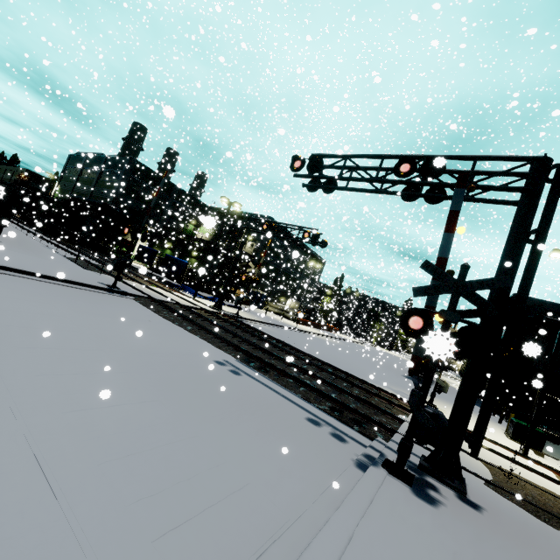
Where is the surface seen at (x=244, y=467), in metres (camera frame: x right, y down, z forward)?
(-0.64, 3.38, 5.04)

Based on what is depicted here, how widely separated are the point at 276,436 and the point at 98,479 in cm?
385

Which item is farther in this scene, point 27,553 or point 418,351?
point 418,351

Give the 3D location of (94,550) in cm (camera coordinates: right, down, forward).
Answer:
(-189, 276, 285)

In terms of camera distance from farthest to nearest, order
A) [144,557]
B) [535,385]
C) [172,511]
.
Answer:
[172,511] → [535,385] → [144,557]

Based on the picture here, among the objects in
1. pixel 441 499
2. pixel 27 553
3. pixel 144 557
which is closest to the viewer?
pixel 27 553

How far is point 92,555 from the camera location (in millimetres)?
2809

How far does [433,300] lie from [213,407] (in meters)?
6.02

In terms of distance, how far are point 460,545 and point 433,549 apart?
748mm

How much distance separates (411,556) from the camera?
4.03 metres

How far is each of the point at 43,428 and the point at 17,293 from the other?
326 inches

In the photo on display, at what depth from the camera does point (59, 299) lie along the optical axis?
36.4ft

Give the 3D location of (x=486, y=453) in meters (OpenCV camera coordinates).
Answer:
(7.99, 6.70, 10.80)

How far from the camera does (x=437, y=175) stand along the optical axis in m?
8.32

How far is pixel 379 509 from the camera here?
482 cm

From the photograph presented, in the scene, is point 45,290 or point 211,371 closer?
point 211,371

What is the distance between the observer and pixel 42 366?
19.4 ft

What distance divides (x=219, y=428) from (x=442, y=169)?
30.2 ft

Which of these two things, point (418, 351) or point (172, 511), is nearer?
point (172, 511)

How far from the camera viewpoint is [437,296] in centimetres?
689

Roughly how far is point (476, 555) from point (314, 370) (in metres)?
10.7

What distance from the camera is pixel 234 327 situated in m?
19.0

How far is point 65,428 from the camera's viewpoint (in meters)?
4.39
